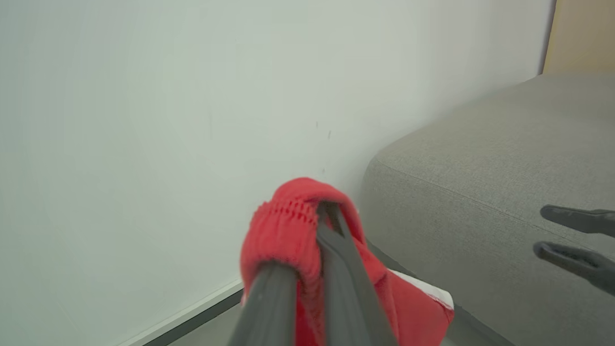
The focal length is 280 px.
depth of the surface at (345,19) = 630 mm
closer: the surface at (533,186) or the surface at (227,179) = The surface at (533,186)
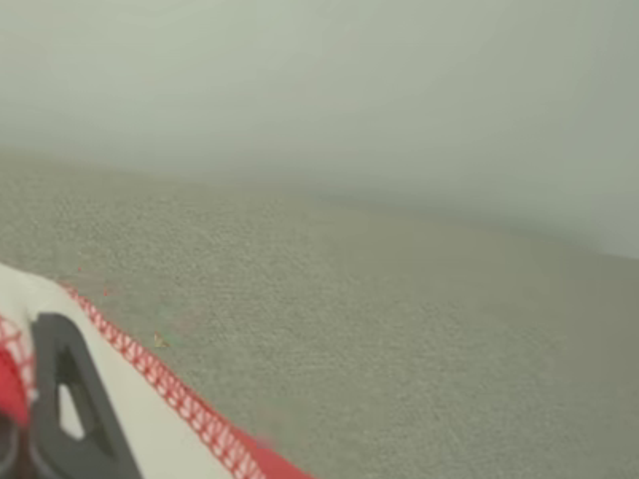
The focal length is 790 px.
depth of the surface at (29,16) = 396 mm
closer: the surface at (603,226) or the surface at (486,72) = The surface at (486,72)
